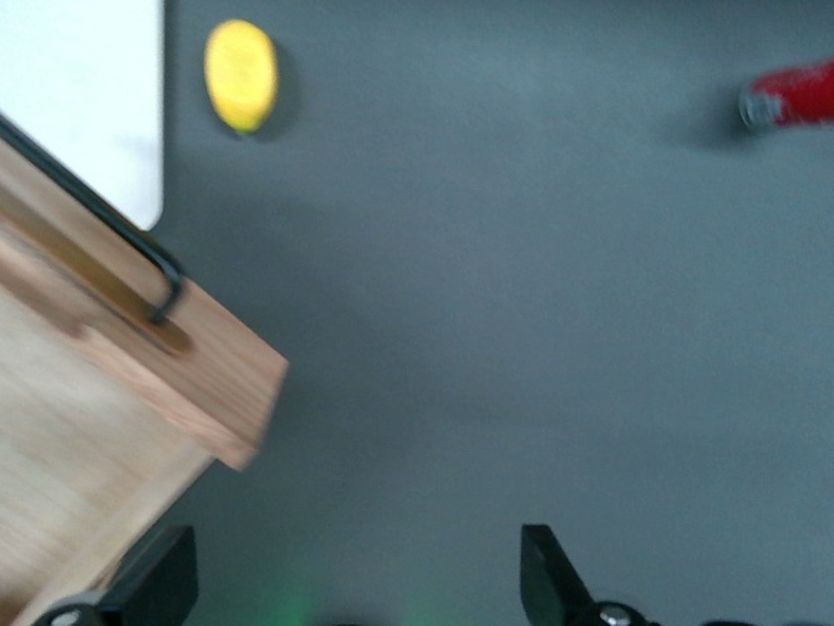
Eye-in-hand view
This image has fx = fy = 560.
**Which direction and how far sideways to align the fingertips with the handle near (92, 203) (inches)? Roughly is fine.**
5 to the left

